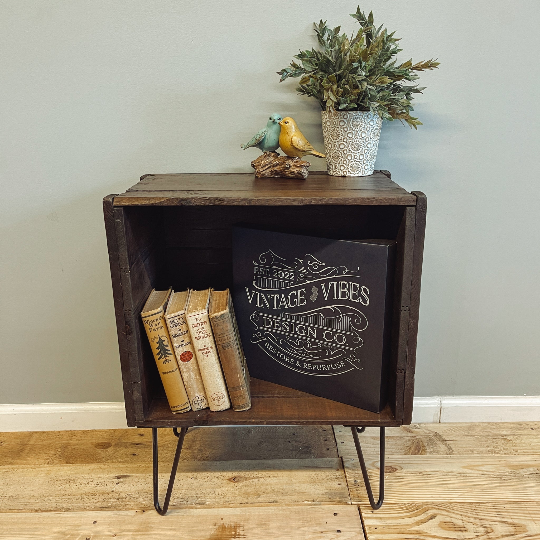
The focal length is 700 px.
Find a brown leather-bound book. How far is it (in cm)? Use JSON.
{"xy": [230, 349], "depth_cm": 113.6}
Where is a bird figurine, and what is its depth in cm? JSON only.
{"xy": [295, 140], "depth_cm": 117.1}
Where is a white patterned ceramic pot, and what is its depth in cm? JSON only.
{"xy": [351, 142], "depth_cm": 118.2}
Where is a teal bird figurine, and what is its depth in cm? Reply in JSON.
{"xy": [266, 135], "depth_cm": 118.0}
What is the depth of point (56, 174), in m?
1.300
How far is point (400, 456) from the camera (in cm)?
136.0
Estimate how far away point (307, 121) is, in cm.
127.1
